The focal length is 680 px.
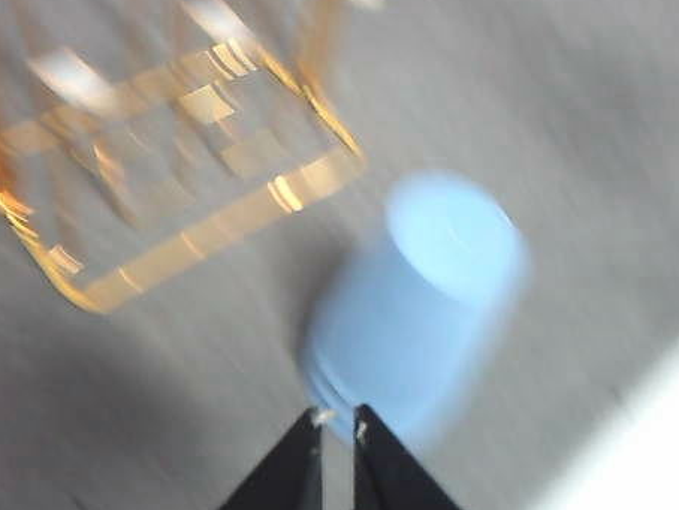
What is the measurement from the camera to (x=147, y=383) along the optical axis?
1.234 feet

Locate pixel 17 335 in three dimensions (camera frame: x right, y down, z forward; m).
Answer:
(-0.178, 0.045, 0.377)

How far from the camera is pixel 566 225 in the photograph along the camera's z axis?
502 millimetres

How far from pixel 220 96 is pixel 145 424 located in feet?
0.830

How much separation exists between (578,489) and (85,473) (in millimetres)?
270

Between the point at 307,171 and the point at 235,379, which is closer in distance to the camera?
the point at 235,379

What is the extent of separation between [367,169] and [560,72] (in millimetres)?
224

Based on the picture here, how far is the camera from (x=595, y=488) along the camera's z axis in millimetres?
392

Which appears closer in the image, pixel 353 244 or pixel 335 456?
pixel 335 456

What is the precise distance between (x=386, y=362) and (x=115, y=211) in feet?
0.698

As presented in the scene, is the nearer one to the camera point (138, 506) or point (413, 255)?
point (413, 255)

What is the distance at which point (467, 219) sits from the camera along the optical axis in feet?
1.015

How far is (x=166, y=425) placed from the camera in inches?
14.38

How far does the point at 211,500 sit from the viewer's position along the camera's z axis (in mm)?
348

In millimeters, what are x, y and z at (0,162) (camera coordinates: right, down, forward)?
(-179, -49, 362)

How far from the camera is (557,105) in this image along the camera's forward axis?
0.574 meters

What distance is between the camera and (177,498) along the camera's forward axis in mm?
346

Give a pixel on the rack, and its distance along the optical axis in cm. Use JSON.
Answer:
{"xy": [148, 132], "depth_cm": 47.4}
